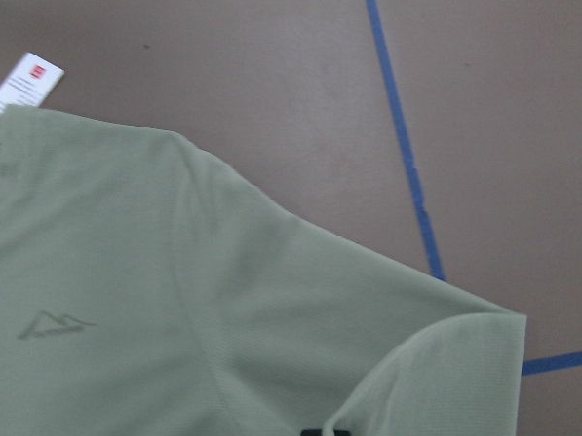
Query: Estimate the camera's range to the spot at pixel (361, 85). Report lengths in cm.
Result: Somewhere near 40.4 cm.
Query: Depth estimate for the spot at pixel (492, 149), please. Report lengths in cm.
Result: Somewhere near 38.9 cm.
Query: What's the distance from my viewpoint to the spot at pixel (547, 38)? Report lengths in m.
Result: 0.422 m or so.
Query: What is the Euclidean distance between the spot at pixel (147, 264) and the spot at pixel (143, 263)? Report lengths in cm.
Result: roughly 0.3 cm
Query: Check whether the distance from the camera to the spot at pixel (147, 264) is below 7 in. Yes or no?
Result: No.
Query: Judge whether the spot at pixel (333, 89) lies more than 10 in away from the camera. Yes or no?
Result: Yes.
